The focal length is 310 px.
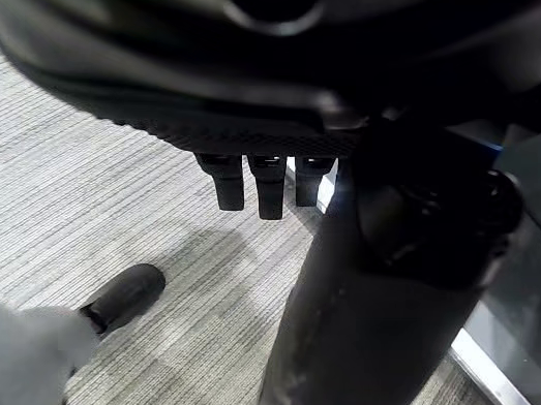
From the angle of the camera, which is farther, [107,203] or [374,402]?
[107,203]

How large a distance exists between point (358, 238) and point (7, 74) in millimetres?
771

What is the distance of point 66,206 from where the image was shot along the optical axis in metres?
0.571

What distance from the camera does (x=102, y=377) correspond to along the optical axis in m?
0.507

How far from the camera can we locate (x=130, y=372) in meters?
0.515

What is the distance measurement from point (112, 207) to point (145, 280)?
14.3 cm

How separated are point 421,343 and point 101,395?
58.5 cm

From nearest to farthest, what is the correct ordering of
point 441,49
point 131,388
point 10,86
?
point 441,49 < point 131,388 < point 10,86

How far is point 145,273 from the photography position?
0.549m

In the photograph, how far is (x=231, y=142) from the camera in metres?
0.077

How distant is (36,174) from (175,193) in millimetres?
218

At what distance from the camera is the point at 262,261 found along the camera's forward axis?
0.602 metres

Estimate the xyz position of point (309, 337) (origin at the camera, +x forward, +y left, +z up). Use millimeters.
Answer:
(72, -9, -32)

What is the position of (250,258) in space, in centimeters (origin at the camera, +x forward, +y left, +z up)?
(59.9, 3.6, -10.8)

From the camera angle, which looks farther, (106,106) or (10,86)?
(10,86)

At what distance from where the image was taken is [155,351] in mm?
528

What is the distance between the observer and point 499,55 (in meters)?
0.046

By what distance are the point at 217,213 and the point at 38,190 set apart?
28.7 centimetres

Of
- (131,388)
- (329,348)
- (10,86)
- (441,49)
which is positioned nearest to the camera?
(441,49)

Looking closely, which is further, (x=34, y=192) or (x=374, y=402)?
(x=34, y=192)

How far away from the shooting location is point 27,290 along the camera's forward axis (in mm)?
525

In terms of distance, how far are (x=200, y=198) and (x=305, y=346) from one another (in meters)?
0.560

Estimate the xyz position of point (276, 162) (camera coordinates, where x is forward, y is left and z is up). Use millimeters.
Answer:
(147, -3, 18)
